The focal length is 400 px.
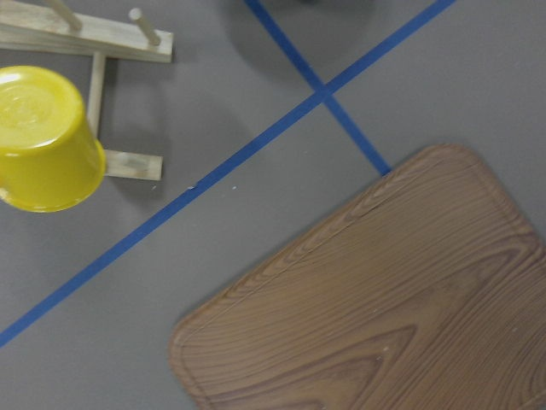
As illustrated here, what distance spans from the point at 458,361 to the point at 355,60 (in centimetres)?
25.5

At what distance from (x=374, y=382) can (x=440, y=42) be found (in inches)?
11.04

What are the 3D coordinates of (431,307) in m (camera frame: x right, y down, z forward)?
(0.123, 0.079, 0.309)

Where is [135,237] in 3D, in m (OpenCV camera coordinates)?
(-0.115, 0.025, 0.331)

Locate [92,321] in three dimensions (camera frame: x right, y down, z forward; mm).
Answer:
(-151, 96, 330)

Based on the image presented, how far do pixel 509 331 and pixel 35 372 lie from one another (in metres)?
0.386

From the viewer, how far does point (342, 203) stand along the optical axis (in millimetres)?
326

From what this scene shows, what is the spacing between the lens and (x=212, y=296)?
0.327m

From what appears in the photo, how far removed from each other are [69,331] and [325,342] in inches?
8.35

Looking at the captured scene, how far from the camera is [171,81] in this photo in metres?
0.333

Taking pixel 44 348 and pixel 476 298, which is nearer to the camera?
pixel 476 298

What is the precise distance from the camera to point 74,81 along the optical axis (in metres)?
0.333

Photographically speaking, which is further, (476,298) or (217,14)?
(217,14)

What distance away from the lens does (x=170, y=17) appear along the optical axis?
0.334m

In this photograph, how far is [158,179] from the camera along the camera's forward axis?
31.5 cm

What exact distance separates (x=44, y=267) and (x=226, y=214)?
0.523 feet

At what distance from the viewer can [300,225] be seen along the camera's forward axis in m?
0.327

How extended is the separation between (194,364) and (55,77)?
22.7 centimetres

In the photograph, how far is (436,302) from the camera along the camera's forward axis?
30.9 centimetres

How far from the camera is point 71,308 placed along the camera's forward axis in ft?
1.086

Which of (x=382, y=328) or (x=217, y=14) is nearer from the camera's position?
(x=382, y=328)
